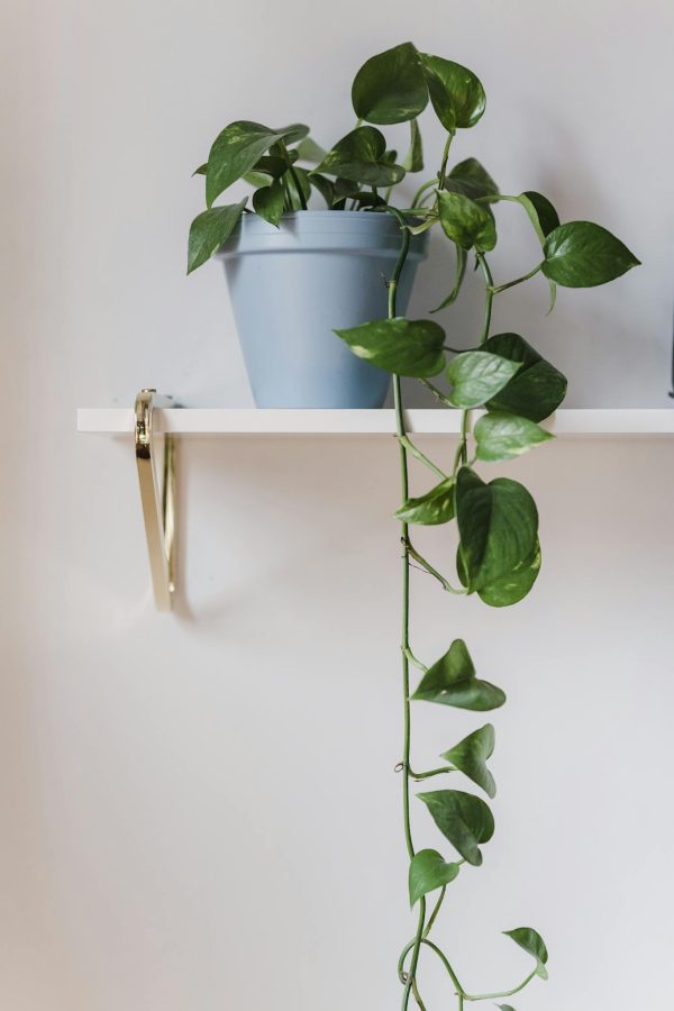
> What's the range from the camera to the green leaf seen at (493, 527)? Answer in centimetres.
98.2 cm
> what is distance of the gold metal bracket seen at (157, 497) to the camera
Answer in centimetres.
119.4 cm
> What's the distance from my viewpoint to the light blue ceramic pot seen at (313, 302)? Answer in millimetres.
1089 mm
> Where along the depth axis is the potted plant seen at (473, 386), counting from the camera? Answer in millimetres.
1001 mm
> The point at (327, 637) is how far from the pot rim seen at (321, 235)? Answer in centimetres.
36.9 cm
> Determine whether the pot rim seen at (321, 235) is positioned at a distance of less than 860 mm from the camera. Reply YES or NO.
NO
